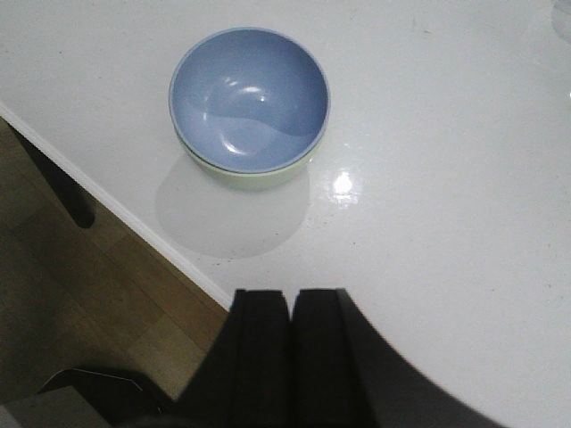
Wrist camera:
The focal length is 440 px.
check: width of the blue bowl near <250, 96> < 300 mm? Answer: yes
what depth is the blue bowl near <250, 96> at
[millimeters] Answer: 426 mm
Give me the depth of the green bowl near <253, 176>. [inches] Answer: 13.6 in
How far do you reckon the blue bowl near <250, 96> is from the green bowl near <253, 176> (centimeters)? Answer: 11.5 cm
